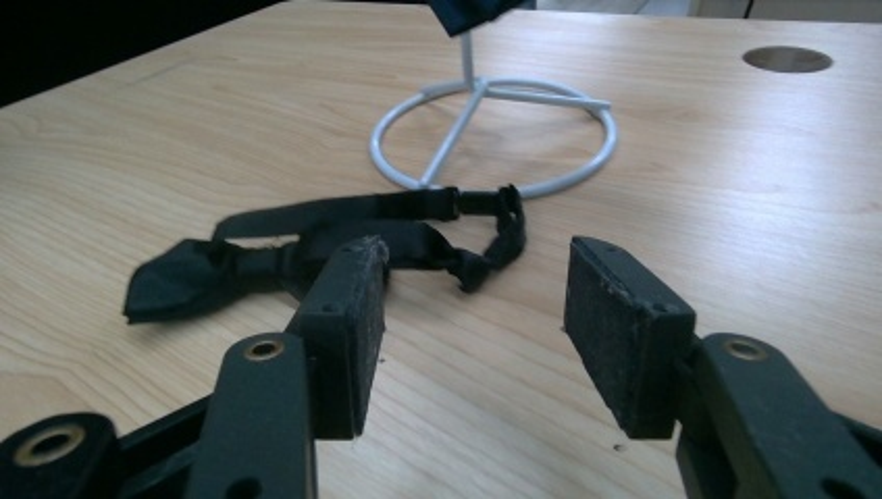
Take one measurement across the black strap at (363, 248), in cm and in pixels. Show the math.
True size ≈ 14.9 cm
Opposite edges: (138, 269), (525, 234)
Apparent size = √((525 − 138)² + (269 − 234)²) = 389 px
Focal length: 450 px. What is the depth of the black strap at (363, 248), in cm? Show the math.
Distance from the camera = focal length × true size ÷ apparent size = 450 × 14.9 ÷ 389 = 17.2 cm
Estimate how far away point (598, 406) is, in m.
0.132
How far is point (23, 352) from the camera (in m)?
0.170
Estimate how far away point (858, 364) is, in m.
0.133
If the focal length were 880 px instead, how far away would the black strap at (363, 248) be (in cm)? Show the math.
Distance from the camera = focal length × true size ÷ apparent size = 880 × 14.9 ÷ 389 = 33.7 cm
